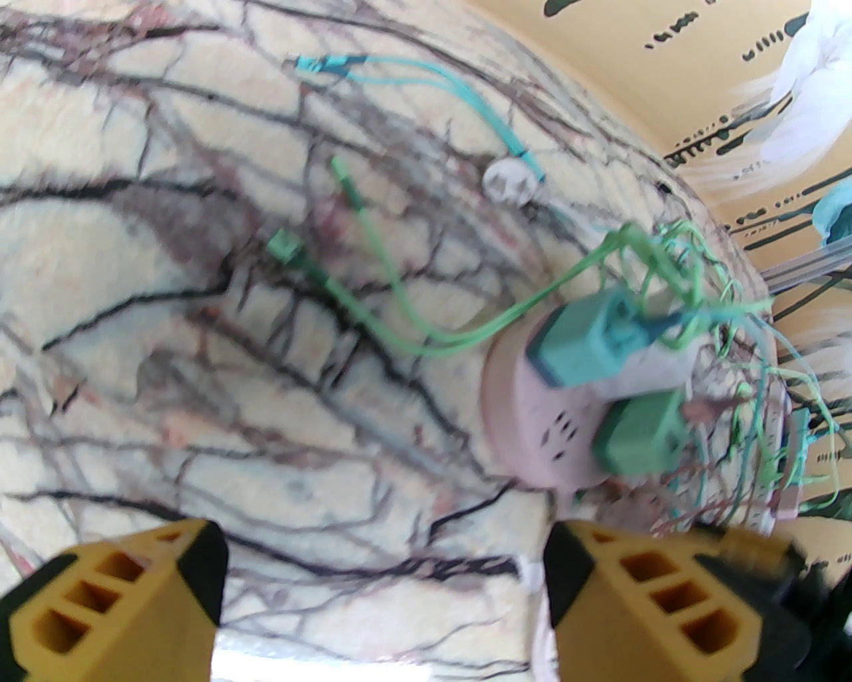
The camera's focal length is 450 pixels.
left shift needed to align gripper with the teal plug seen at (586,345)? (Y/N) N
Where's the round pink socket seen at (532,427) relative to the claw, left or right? right
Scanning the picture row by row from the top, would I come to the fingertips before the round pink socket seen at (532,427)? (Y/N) N
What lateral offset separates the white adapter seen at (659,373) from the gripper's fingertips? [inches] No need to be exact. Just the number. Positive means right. 6
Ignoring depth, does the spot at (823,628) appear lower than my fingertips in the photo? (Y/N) Y
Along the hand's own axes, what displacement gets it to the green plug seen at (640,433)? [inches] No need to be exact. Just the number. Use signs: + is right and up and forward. (5, -2, 3)
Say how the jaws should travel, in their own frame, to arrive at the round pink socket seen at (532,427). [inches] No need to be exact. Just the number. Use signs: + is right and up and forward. (3, -2, 4)
